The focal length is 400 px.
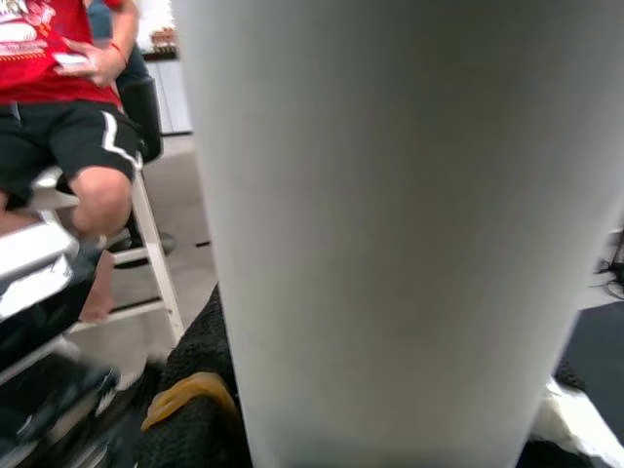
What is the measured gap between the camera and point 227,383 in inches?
2.59

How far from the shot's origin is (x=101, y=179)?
88.1 cm

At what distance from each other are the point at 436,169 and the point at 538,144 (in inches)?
0.47

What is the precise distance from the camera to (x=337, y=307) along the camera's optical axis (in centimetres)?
5.4

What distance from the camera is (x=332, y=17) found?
0.139 feet

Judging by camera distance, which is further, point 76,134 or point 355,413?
point 76,134

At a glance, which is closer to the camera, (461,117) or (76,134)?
(461,117)

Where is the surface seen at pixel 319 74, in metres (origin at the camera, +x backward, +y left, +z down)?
(-0.044, -0.001, -0.018)

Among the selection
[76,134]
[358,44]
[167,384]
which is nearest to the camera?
[358,44]

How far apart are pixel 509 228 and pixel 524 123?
13 millimetres

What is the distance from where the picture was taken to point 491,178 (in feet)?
0.150

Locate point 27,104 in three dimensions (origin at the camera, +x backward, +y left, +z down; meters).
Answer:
(-0.948, 0.687, -0.310)

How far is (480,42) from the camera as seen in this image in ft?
0.136

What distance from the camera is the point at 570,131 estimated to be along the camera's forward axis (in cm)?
4.5

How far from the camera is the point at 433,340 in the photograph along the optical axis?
2.15 inches

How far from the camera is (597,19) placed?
42 millimetres

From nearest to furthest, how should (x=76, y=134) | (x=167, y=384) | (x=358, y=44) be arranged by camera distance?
(x=358, y=44)
(x=167, y=384)
(x=76, y=134)

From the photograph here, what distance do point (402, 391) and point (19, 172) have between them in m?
1.110

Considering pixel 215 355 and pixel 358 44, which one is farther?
pixel 215 355

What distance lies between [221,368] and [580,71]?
0.065 metres

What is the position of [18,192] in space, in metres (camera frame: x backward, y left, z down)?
(-0.905, 0.679, -0.092)
